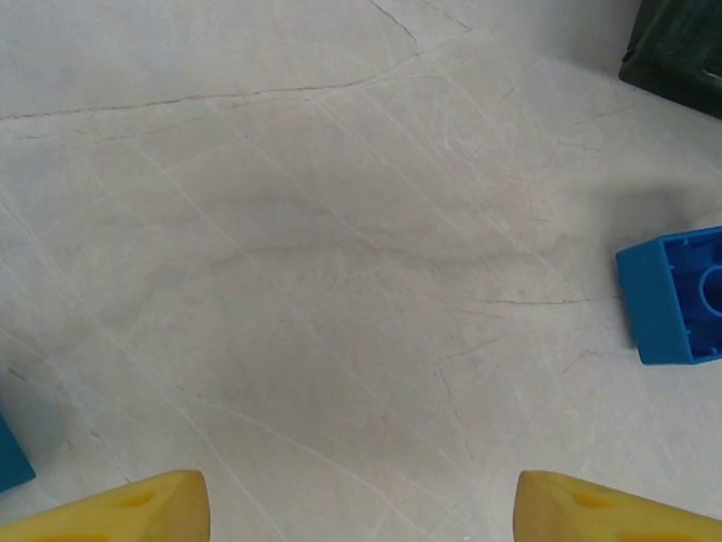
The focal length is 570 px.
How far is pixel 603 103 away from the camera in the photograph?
0.170 m

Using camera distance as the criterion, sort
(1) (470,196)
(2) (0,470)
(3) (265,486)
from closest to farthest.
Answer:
(2) (0,470) → (3) (265,486) → (1) (470,196)

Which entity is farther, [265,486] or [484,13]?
[484,13]

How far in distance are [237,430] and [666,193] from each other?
0.139m

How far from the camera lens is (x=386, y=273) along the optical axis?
0.152 metres

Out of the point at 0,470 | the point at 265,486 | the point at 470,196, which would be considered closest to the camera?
the point at 0,470

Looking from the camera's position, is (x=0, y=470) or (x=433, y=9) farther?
(x=433, y=9)

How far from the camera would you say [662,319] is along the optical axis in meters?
0.140

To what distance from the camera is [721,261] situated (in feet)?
0.489

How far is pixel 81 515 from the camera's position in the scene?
72 millimetres

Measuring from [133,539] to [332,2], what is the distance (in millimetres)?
148

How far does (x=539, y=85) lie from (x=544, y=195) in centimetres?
3.4

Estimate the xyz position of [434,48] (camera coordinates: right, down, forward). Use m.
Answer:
(0.021, -0.064, 0.165)

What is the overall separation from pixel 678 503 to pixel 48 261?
17.8cm

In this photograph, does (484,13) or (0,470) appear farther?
(484,13)

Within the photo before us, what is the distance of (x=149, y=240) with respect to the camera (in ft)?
0.476

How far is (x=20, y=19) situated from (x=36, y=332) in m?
0.084

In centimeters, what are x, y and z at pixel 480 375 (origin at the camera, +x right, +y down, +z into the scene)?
(3.2, 2.8, 15.0)

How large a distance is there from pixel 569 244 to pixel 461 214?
0.032 meters

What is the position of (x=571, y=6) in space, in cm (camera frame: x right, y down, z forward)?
(6.4, -8.1, 17.4)

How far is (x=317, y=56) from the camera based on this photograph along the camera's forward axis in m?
0.160

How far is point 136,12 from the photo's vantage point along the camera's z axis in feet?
0.510

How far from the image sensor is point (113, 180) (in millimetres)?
147
